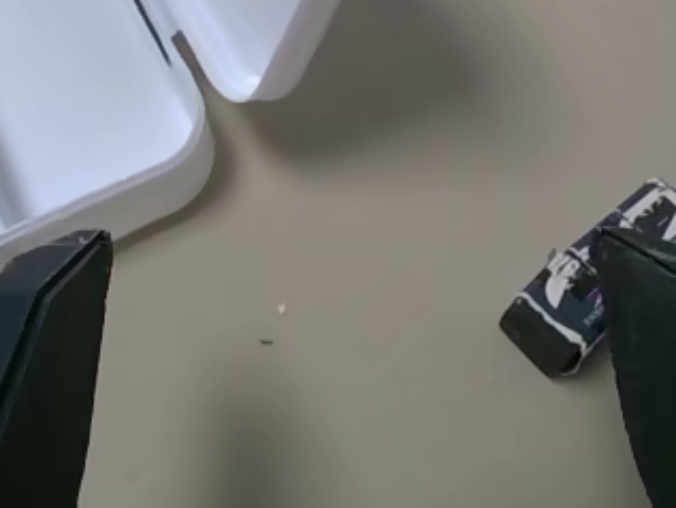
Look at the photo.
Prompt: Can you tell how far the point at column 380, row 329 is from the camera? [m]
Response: about 0.170 m

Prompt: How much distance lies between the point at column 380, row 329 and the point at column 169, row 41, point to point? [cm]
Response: about 7.9 cm

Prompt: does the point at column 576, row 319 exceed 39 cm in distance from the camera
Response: no

